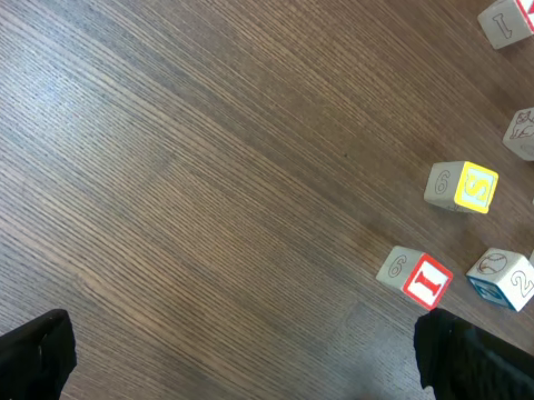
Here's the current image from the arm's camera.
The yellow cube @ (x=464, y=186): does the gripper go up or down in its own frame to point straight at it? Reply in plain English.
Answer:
In the gripper frame, the vertical direction toward the yellow cube @ (x=464, y=186) is down.
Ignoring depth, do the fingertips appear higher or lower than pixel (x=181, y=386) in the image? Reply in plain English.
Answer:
In the image, the fingertips appear higher than pixel (x=181, y=386).
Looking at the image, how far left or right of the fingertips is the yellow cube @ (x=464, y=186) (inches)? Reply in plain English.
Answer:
Measured left/right from the fingertips, the yellow cube @ (x=464, y=186) sits 5.6 in to the right.
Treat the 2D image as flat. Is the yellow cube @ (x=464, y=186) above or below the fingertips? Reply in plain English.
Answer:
In the 2D image, the yellow cube @ (x=464, y=186) is above the fingertips.
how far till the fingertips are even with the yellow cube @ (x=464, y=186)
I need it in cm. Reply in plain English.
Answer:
Along where the gripper points, the separation between its tips and the yellow cube @ (x=464, y=186) is 15.0 cm.
